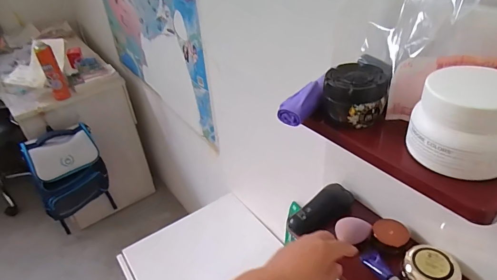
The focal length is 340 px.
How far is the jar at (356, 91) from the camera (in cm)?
38.2
